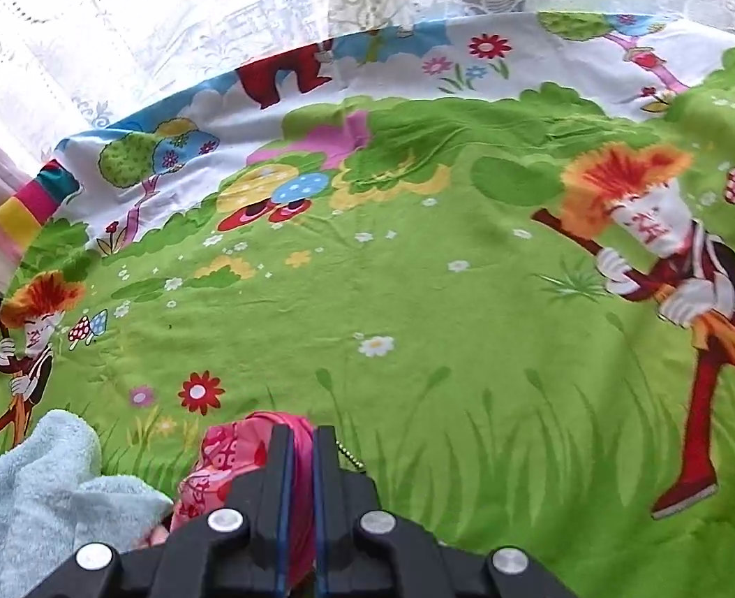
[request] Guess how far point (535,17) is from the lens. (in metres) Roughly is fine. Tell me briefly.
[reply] Maybe 0.37 m.
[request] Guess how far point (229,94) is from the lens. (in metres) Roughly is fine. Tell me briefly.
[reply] Maybe 0.47 m.
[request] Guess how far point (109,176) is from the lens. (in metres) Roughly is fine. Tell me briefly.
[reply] Maybe 0.49 m.
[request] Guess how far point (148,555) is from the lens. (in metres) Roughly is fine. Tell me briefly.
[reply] Maybe 0.06 m.
